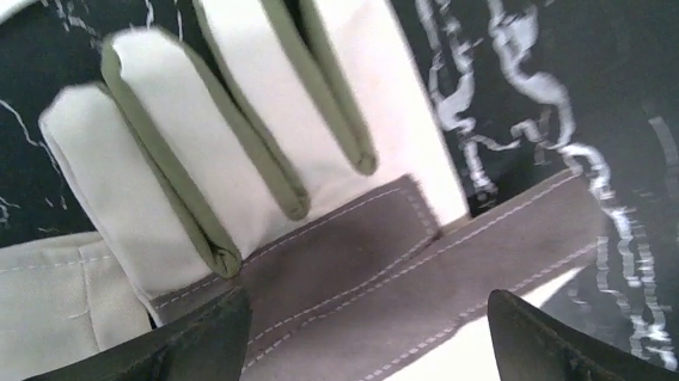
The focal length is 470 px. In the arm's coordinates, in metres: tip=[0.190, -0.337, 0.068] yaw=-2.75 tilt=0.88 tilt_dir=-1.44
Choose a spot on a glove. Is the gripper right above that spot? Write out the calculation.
Glove: pixel (293, 179)
Going straight down, the gripper lands at: (338, 283)
Error right in the picture ≈ -0.017 m
Error up in the picture ≈ 0.042 m
Picture right, in the arm's axes = (cos(yaw), sin(yaw)) = (cos(-2.75), sin(-2.75)) = (-0.924, -0.382)
Picture up, in the arm's axes = (-sin(yaw), cos(yaw)) = (0.382, -0.924)
Move = error right · picture right + error up · picture up = -0.017 · (-0.924, -0.382) + 0.042 · (0.382, -0.924) = (0.032, -0.032) m
Goal = tip + move = (0.190, -0.337) + (0.032, -0.032) = (0.222, -0.369) m
Length of the move = √(0.032² + (-0.032)²) = 0.045 m
Lined up (within 0.02 m)? 0.045 ≥ 0.02, so no
